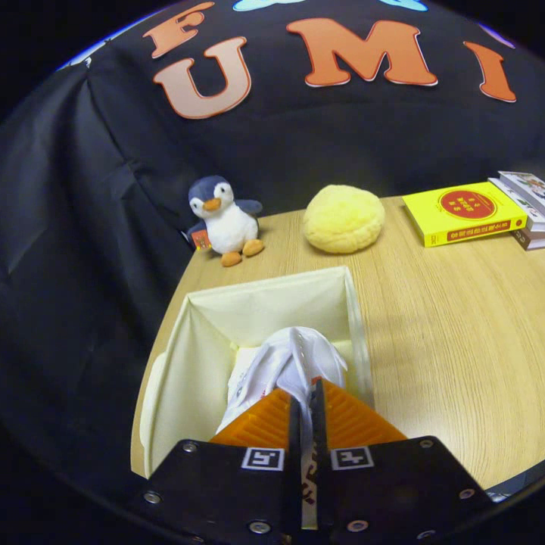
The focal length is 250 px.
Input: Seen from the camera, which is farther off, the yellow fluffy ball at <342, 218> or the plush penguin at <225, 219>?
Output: plush penguin
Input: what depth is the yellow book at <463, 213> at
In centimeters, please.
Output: 42.4
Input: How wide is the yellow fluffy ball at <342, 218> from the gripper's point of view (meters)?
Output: 0.147
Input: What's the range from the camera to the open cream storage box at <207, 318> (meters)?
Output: 0.287
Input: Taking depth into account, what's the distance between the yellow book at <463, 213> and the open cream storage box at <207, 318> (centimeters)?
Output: 51.6
